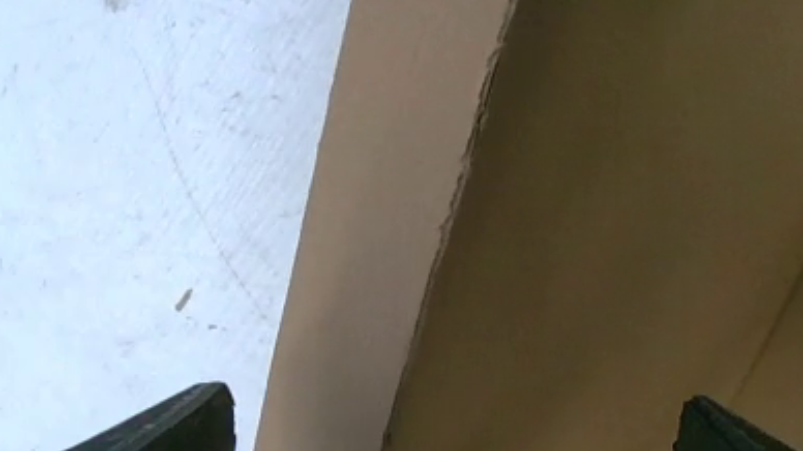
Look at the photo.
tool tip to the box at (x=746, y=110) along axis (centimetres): 9.3
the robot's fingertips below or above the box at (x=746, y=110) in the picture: below
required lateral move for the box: right
